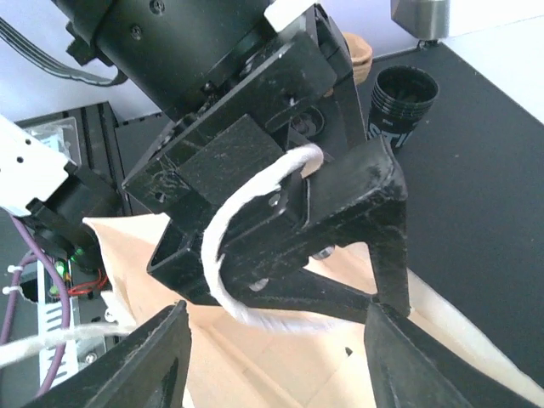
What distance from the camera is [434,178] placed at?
0.52 meters

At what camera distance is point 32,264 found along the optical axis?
42.7cm

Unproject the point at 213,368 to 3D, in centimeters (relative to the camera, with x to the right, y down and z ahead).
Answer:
(-6.1, 18.1, 36.7)

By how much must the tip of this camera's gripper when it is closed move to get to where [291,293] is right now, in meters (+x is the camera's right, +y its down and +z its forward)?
(0.005, -0.005, 0.009)

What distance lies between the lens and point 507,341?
1.265 feet

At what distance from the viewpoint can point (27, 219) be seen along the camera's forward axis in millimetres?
314

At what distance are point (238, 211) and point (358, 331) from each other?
1.173 feet

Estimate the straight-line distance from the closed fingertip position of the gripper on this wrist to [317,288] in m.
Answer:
0.02

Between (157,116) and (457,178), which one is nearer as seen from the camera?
(457,178)

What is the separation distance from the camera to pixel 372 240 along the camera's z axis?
8.2cm

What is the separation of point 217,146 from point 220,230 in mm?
20

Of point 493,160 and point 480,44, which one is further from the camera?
point 480,44

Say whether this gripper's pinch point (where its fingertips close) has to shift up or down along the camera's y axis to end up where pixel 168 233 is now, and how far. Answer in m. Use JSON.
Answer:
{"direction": "up", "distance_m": 0.024}

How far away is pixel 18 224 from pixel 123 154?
0.24 m

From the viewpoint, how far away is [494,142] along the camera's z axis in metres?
0.57

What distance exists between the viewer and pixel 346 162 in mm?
78

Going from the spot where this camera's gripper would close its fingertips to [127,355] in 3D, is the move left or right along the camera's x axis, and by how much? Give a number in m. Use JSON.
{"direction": "left", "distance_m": 0.030}

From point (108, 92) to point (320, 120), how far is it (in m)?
0.39

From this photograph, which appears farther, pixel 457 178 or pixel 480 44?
pixel 480 44

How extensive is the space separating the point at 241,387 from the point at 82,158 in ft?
1.38

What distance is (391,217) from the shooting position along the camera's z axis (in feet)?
0.24

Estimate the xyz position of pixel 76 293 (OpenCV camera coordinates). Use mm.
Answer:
(-232, 107, 399)

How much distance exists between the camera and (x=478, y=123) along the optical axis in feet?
1.95

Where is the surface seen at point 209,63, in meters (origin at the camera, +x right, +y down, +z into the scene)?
(-0.016, -0.039, 0.092)

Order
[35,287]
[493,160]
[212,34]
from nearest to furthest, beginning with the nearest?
[212,34] → [35,287] → [493,160]

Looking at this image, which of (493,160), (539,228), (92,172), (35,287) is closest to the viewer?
(92,172)

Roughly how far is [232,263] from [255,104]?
3.9cm
